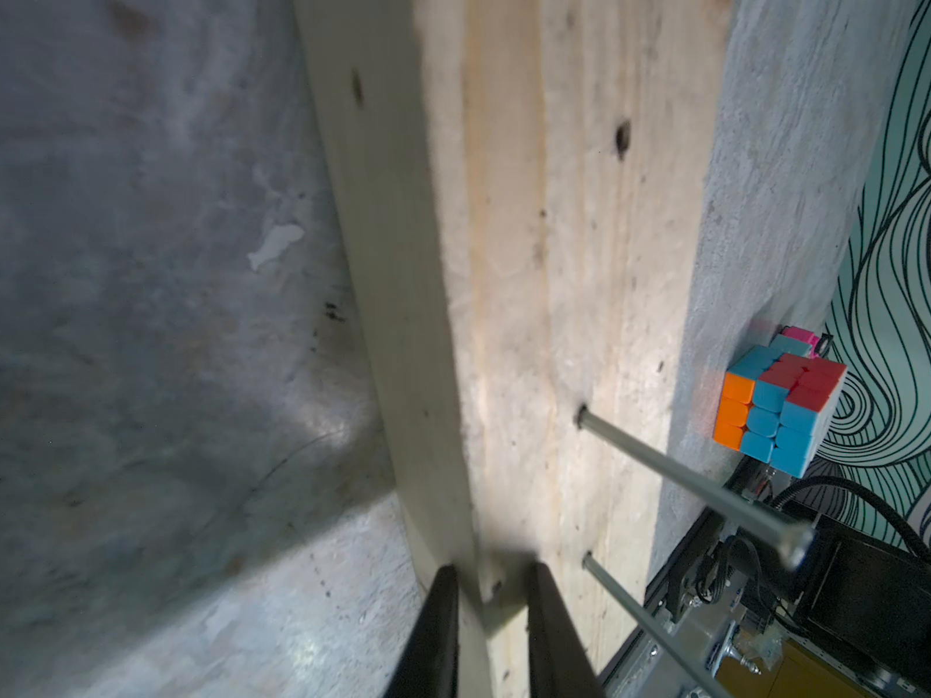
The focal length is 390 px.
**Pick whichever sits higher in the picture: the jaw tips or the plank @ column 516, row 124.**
In the picture, the plank @ column 516, row 124 appears higher than the jaw tips.

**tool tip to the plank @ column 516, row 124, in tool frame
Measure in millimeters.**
The gripper-frame move from the fingertips to the plank @ column 516, row 124 is 3 mm to the right, 90 mm up and 0 mm back.

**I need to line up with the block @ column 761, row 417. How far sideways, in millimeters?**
Taken left-right from the claw, the block @ column 761, row 417 is located 177 mm to the right.

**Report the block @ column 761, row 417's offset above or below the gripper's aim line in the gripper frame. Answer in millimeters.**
The gripper's vertical error to the block @ column 761, row 417, expressed in its own frame, is 61 mm down.

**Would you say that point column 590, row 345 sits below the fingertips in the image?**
No.

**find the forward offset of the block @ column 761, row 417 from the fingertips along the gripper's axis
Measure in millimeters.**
Along where the gripper points, the separation between its tips and the block @ column 761, row 417 is 149 mm.

